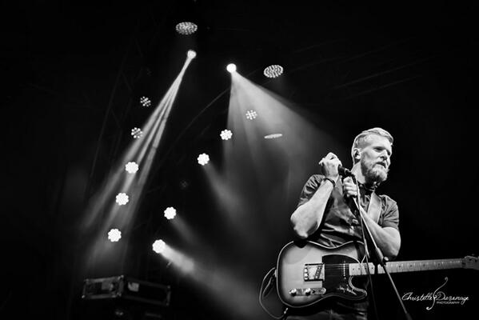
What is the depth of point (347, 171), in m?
2.779
